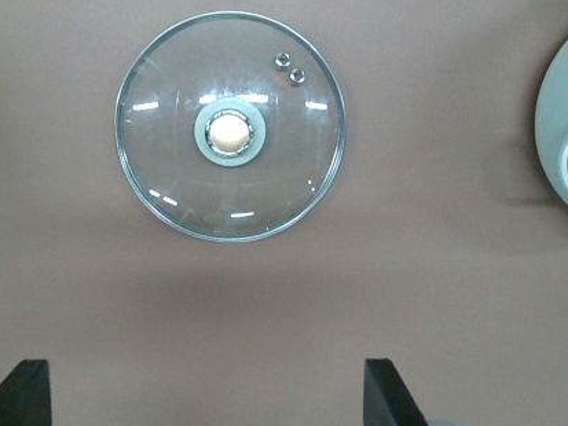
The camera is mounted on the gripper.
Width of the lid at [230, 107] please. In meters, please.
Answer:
0.236 m
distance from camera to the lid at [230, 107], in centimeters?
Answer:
53.9 cm
